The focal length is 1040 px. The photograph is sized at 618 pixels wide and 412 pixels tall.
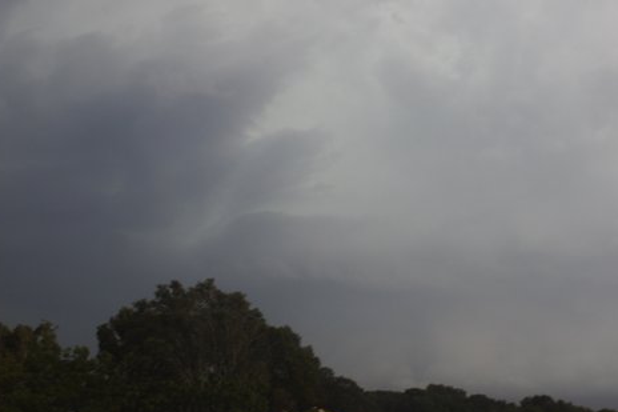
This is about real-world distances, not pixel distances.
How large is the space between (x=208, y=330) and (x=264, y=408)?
52.8 feet

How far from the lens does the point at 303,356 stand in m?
69.5

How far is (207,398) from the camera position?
5259 centimetres

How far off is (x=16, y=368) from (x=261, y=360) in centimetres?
1989

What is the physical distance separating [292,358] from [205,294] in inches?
463

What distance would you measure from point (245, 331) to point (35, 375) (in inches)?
835

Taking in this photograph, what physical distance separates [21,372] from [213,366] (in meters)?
17.7

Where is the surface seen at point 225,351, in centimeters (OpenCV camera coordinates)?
(-561, 976, 7007)

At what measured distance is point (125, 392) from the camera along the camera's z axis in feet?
173

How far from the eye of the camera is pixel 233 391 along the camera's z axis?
174ft

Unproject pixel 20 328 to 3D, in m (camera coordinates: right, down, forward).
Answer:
(-18.19, 7.74, 65.44)

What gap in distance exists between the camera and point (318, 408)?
2609 inches

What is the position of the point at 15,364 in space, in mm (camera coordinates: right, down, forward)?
(-15622, 8437, 55240)

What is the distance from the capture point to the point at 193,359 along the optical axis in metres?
72.0

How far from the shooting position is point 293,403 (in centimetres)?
6426

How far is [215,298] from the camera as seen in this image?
254 ft

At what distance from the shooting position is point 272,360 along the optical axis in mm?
70294
